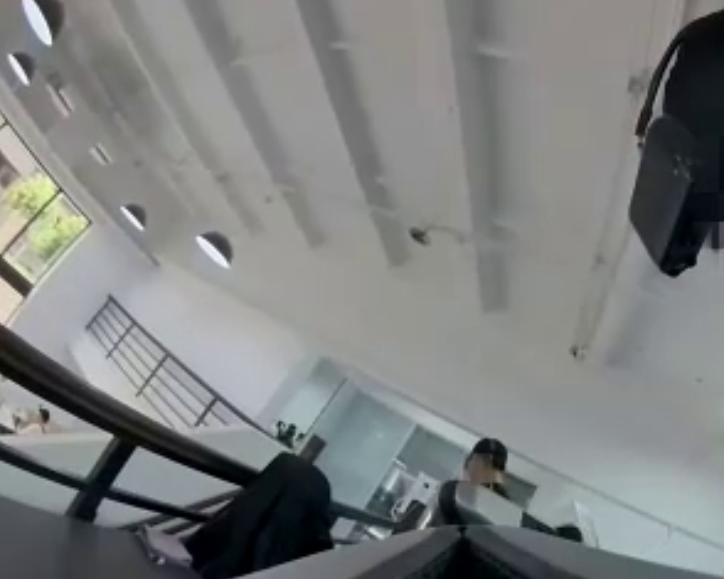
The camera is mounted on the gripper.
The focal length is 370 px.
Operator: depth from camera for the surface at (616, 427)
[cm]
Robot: 241 centimetres
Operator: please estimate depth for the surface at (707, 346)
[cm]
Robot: 171 centimetres
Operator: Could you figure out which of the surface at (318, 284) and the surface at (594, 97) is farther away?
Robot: the surface at (318, 284)
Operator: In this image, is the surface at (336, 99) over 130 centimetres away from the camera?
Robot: yes
